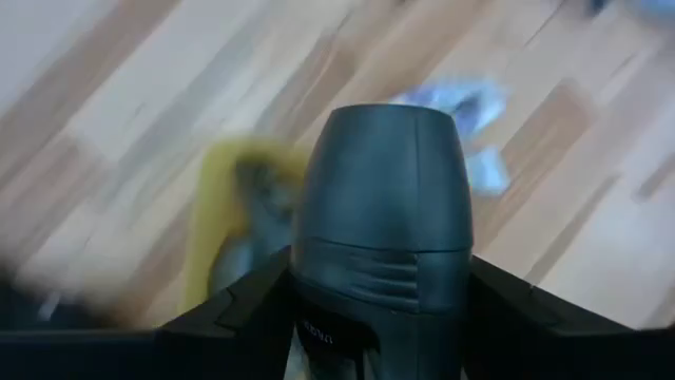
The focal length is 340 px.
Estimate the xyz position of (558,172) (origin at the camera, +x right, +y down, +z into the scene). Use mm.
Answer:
(190, -18, 294)

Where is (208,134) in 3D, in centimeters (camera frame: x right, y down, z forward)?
(-10.0, -4.5, 25.9)

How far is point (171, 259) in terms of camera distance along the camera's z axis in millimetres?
259

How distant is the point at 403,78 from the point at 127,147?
21.9 cm

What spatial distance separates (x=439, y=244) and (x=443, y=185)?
13mm

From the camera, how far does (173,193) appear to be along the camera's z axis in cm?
25.8

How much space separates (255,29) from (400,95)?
0.124 meters

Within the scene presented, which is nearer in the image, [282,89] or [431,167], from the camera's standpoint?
[431,167]

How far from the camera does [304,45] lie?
0.266 m

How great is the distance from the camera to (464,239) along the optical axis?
0.076 m

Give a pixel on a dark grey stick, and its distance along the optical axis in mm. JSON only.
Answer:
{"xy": [382, 228], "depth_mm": 72}

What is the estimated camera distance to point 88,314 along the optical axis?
252 mm

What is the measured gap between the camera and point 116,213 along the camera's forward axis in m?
0.254

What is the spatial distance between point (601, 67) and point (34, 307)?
1.623 feet

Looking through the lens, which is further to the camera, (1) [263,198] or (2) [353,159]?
(1) [263,198]

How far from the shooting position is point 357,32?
270 mm

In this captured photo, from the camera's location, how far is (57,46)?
9.64 inches

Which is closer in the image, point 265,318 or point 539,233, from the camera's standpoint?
point 265,318
